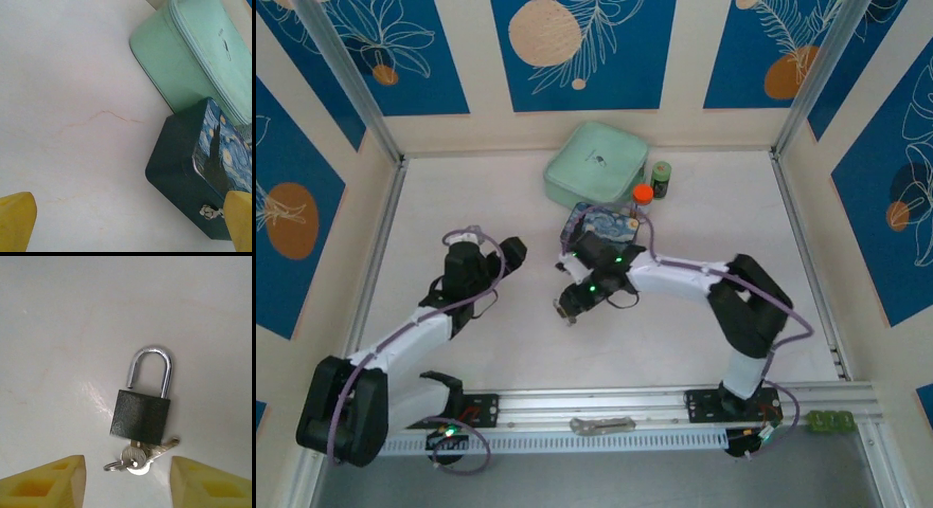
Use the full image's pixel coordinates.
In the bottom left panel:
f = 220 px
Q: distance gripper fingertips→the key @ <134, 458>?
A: approx. 53 millimeters
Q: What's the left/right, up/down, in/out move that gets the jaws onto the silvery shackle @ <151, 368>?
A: 15 millimeters right, then 20 millimeters up, then 63 millimeters forward
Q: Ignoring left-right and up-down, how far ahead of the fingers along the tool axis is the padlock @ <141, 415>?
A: approx. 43 millimeters
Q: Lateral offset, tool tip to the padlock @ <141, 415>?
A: 8 millimeters right
